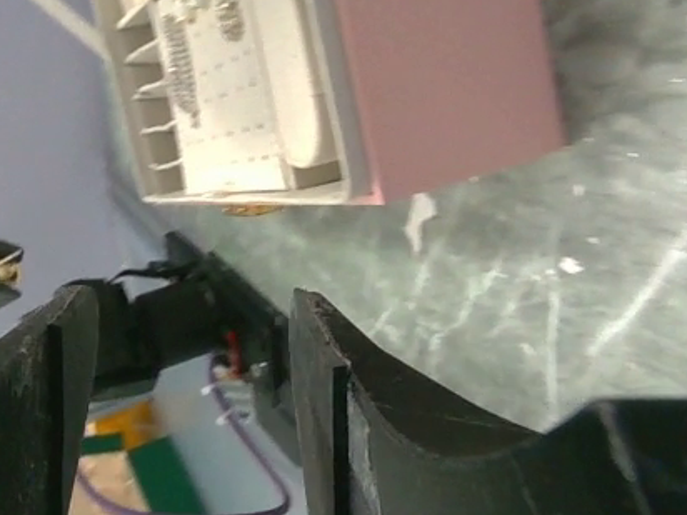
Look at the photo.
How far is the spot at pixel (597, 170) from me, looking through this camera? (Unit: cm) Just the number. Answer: 25.3
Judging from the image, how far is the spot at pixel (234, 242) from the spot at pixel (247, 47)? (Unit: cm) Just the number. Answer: 28.6
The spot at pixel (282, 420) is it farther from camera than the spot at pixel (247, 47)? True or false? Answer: True.
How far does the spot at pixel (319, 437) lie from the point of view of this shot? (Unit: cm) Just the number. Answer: 10.3
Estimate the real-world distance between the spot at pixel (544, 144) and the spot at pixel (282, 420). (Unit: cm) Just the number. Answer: 34.6
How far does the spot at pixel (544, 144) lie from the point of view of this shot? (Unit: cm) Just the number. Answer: 25.4
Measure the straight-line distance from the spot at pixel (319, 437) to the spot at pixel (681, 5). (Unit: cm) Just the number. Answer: 17.4
